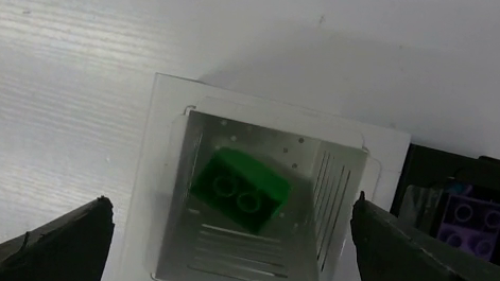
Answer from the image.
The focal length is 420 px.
**Question:** Based on the photo, which is closer to the gripper's fingertips: the black tray at (x=492, y=180) or the purple brick at (x=470, y=224)?
**Answer:** the black tray

**Question:** Which way does the white slatted box at (x=172, y=169) need to move, left or right, to be horizontally centred in the photo?
**Answer:** right

**Question:** Direction in the image for moving the white slatted box at (x=172, y=169) to the purple brick at (x=470, y=224)? Answer up or down.
**Answer:** down

